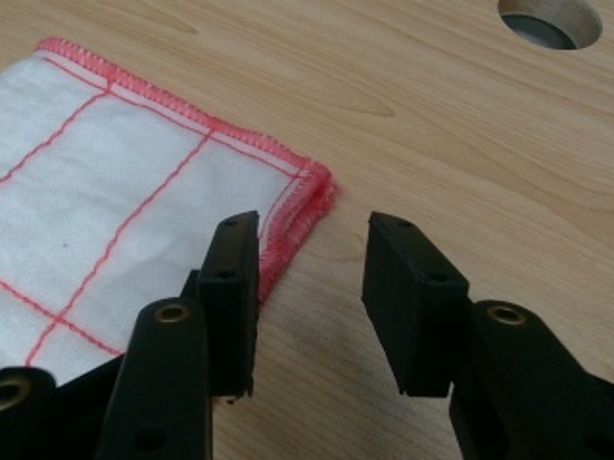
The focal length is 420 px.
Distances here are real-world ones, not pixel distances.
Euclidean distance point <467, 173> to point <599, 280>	5.7 centimetres
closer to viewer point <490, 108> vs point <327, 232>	Point <327, 232>
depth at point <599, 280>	15.0 centimetres
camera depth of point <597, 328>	14.2 centimetres
